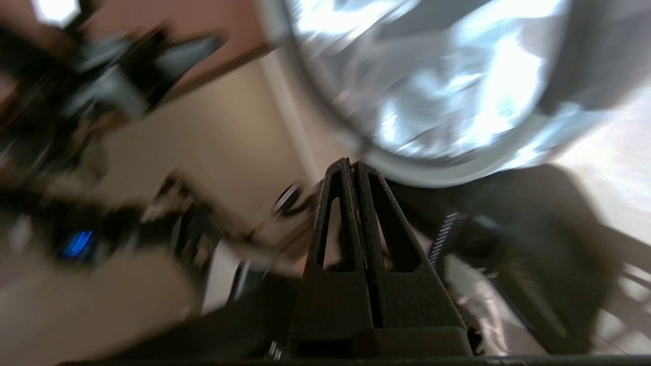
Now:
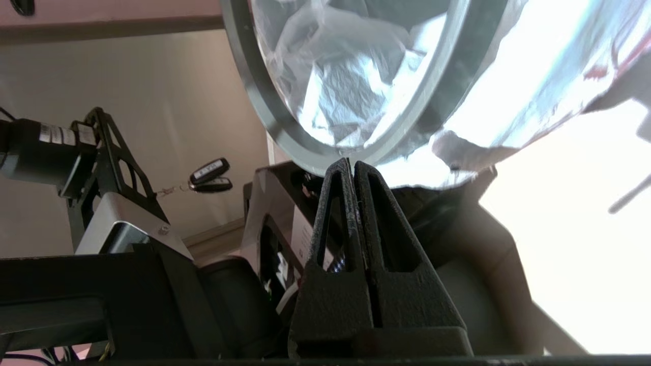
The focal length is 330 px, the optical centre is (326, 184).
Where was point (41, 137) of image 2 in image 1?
[141, 220]
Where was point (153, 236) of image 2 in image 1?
[268, 269]
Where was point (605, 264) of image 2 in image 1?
out of view
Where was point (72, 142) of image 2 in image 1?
[162, 214]
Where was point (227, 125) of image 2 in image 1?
[255, 151]
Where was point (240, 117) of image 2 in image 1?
[264, 139]
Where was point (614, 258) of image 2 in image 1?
out of view
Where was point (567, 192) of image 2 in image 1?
[610, 124]
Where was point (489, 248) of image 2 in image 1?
[547, 191]
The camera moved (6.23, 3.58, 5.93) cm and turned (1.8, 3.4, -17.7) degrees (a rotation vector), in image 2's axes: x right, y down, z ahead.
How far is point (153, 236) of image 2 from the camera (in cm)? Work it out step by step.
In image 1: (268, 269)
Lens distortion: small
Without the rotation = (268, 269) rotated by (-1.8, -3.4, 17.7) degrees = (222, 256)
Shift in x = 222 − 153 = 69 px
Pixels from centre = 222 − 326 = -104 px
Depth = (focal length × move right − pixels from centre × move ahead) / shift = (330 × 6.23 − (-104) × 5.93) / 69 = (2055.9 − (-616.72)) / 69 = 2672.62 / 69 = 38.7 cm
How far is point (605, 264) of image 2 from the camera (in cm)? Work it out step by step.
In image 1: out of view, so can't triangulate
Depth ≈ 35.8 cm
